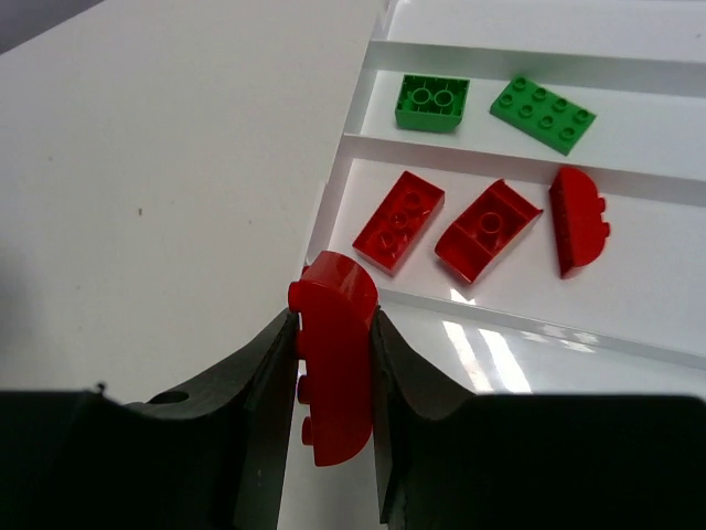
### What's the depth to the red curved lego seen at column 333, row 370?
13.1 cm.

### Estimate how far the red curved lego seen at column 333, row 370 lies from the spot at column 220, row 137 in the physical scene.
29.4 cm.

### How far away does the spot at column 157, row 374 sit from the point where this was shot?
32.1 cm.

### what depth is the spot at column 237, row 369 at
9.2 cm.

### Which is more close to camera, the spot at column 599, row 42 or the spot at column 47, row 167?
The spot at column 599, row 42.

### The spot at column 324, row 74 — depth?
35.9 cm.

### Judging from the image, how far is the spot at column 47, row 167 from the spot at column 237, row 369?
41.6 cm.

### distance from camera to the spot at column 370, row 64?
32.7 cm.

